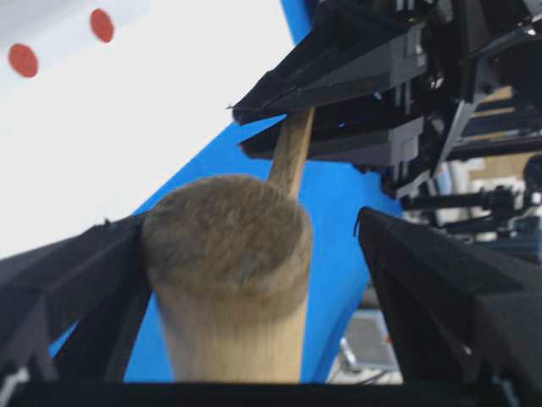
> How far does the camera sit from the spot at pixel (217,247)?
roughly 122 mm
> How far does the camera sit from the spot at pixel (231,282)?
roughly 115 mm
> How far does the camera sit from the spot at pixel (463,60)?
roughly 265 mm
